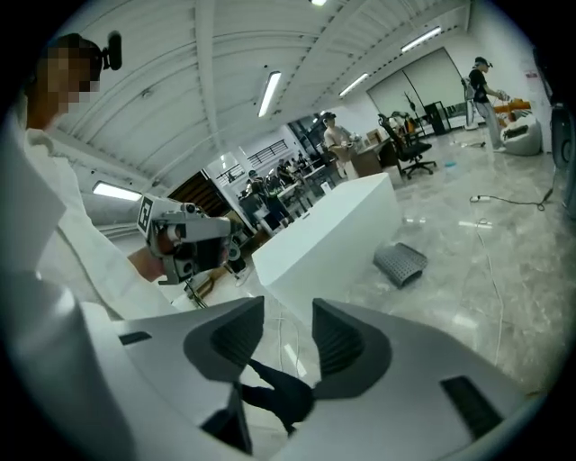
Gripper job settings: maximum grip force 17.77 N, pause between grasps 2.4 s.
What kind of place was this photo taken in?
It was taken in a large indoor workspace with a shiny floor and several people working.

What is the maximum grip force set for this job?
17.77 N

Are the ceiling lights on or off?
The ceiling lights are on.

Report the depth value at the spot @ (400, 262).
2.7 feet.

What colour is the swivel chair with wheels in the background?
The swivel chair is black.

